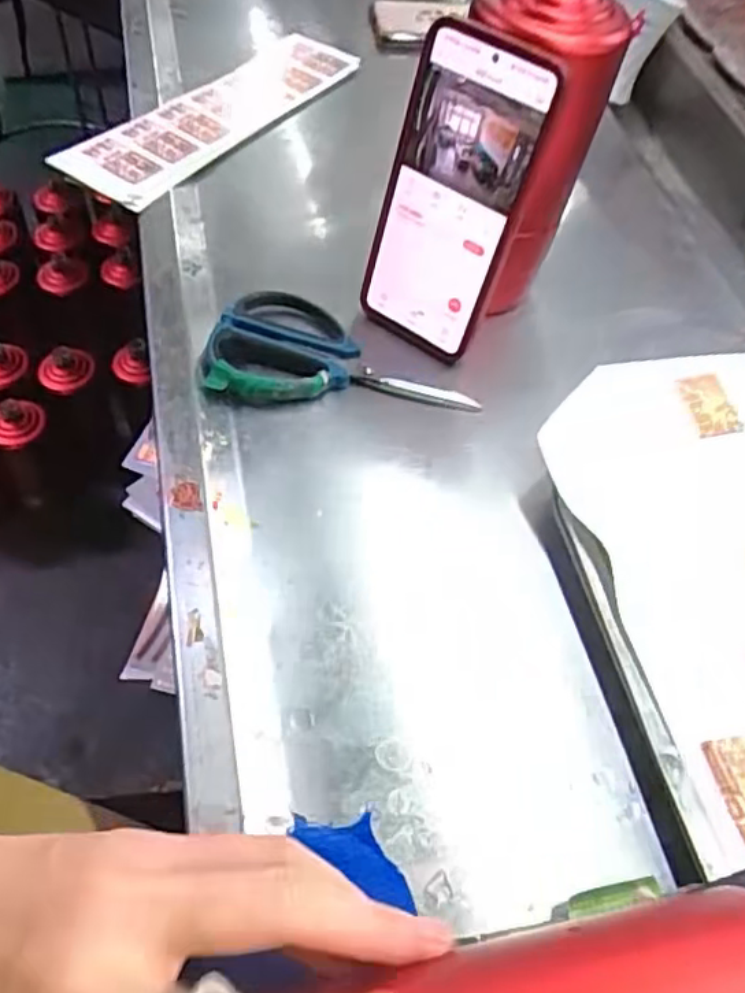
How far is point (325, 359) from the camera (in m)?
0.473
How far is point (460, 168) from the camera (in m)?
0.442
